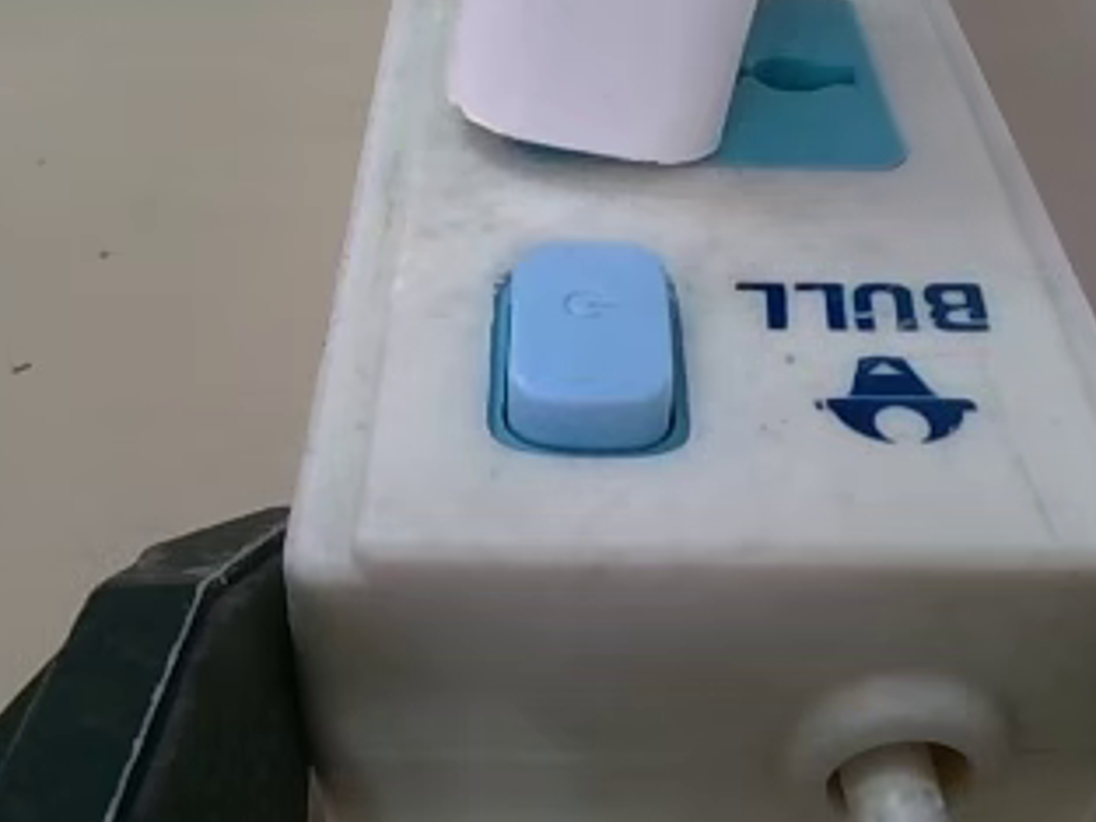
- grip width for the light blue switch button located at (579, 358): 0.4 inches
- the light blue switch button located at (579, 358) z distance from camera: 3.3 inches
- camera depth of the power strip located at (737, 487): 3.2 inches
